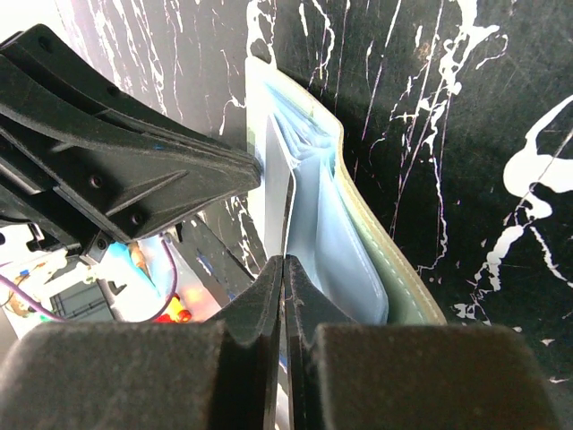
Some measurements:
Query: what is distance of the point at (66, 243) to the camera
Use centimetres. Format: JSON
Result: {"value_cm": 18.1}
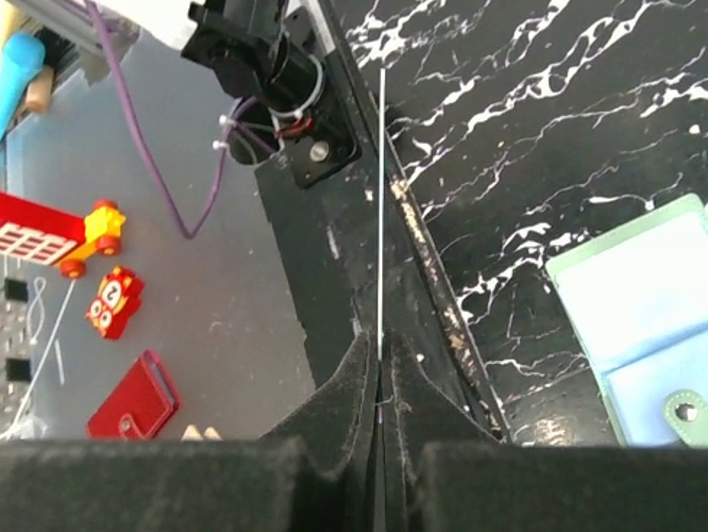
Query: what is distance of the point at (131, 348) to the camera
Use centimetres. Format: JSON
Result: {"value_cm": 60.5}
